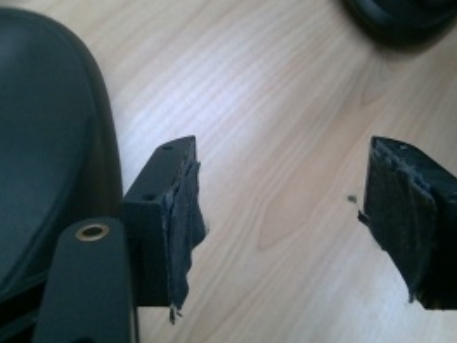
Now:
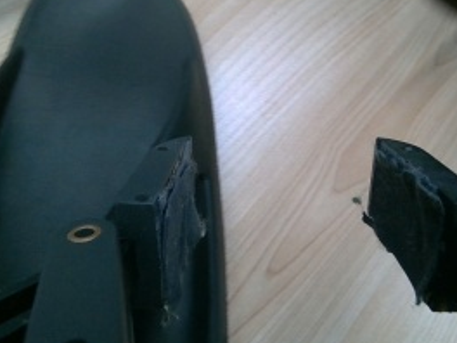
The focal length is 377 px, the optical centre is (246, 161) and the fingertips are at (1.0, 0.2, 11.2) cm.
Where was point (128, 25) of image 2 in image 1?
[20, 82]
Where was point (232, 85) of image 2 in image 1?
[148, 138]
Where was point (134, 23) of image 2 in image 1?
[26, 79]
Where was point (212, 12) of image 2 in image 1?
[125, 58]
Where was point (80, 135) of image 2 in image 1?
out of view
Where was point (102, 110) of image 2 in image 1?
out of view
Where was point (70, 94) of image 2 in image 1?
out of view
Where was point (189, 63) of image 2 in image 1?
[92, 121]
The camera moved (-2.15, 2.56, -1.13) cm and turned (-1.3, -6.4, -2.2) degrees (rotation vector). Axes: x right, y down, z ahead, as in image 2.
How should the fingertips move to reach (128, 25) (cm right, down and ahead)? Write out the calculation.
In image 1: (20, 82)
Lens distortion: small
Corrected for the turn = (20, 82) rotated by (1.3, 6.4, 2.2) degrees = (76, 70)
Disparity in x = 76 - 128 = -52 px
Pixels from centre = 76 - 246 = -170 px
Depth = (focal length * move right - pixels from centre * move ahead) / disparity = (377 * (-2.15) - (-170) * (-1.13)) / (-52) = (-810.55 - 192.1) / (-52) = -1002.65 / (-52) = 19.3 cm
Right of the camera = (x - centre x) * depth / focal length = (128 - 246) * 19.3 / 377 = -6.0 cm
Down from the camera = (y - centre y) * depth / focal length = (25 - 161) * 19.3 / 377 = -7.0 cm
Offset = (right, down, depth) - fingertips = (-6.0, -7.0, 19.3) - (1.0, 0.2, 11.2) = (-7.0, -7.2, 8.1) cm
If I closed now, would that point be between the fingertips? no
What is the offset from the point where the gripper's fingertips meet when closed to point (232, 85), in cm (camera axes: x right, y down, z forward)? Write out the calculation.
In image 1: (148, 138)
Lens distortion: small
Corrected for the turn = (148, 138) rotated by (1.3, 6.4, 2.2) degrees = (193, 127)
Disparity in y = 127 - 85 = 42 px
Pixels from centre = 127 - 161 = -34 px
Depth = (focal length * move down - pixels from centre * move ahead) / disparity = (377 * 2.56 - (-34) * (-1.13)) / 42 = (965.12 - 38.42) / 42 = 926.7 / 42 = 22.1 cm
Right of the camera = (x - centre x) * depth / focal length = (232 - 246) * 22.1 / 377 = -0.8 cm
Down from the camera = (y - centre y) * depth / focal length = (85 - 161) * 22.1 / 377 = -4.5 cm
Offset = (right, down, depth) - fingertips = (-0.8, -4.5, 22.1) - (1.0, 0.2, 11.2) = (-1.8, -4.7, 10.9) cm
If I closed now, would that point be between the fingertips? no
